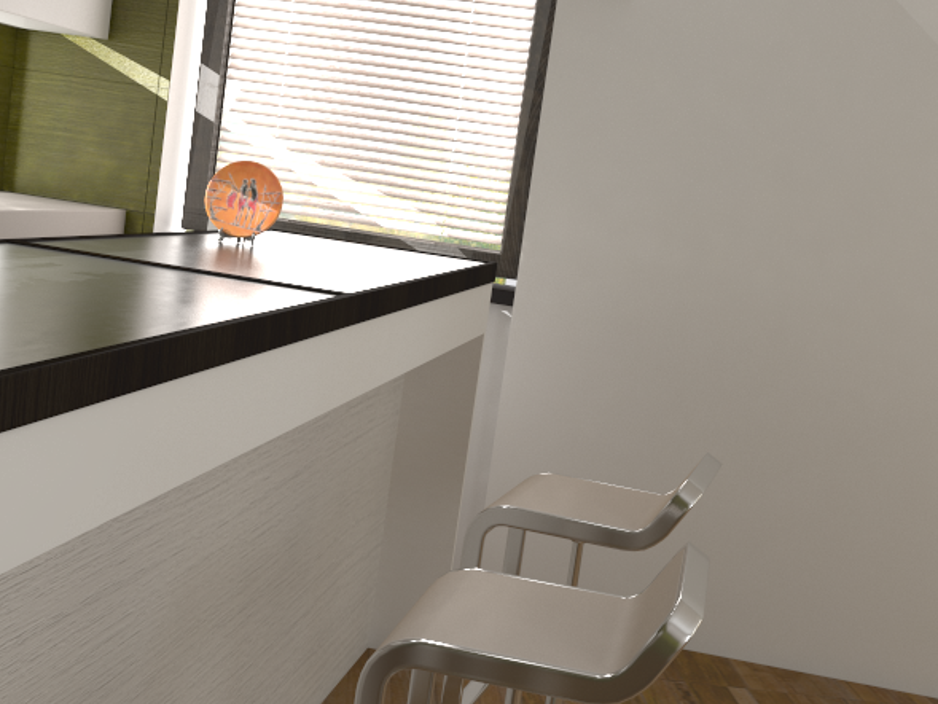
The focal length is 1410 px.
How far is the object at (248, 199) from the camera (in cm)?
327.6
